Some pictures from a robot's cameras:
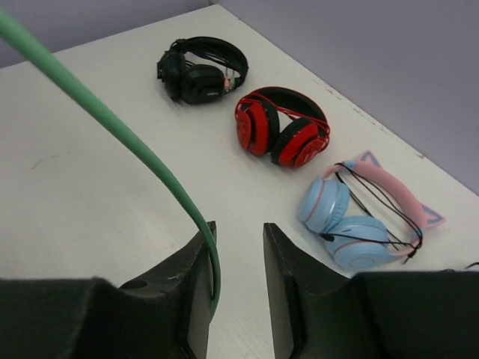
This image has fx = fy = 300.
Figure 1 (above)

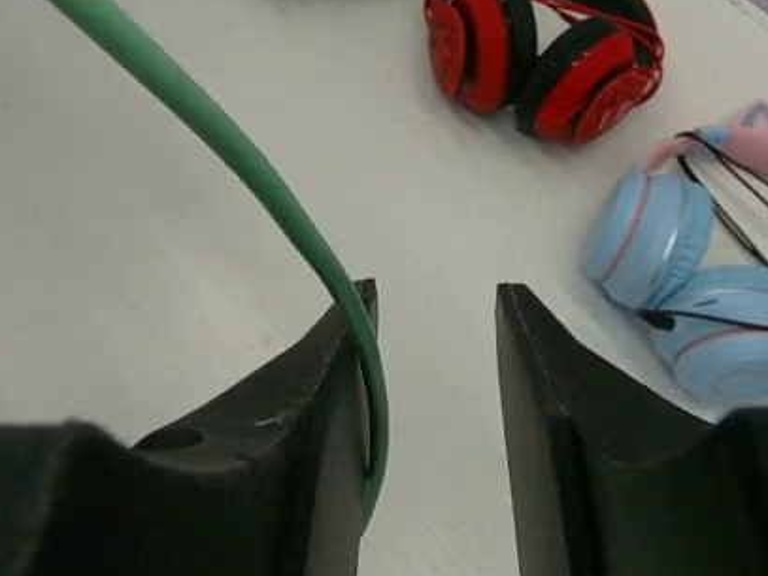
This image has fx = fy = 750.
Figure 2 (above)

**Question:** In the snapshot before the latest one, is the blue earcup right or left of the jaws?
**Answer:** Right.

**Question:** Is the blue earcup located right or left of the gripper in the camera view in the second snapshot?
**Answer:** Right.

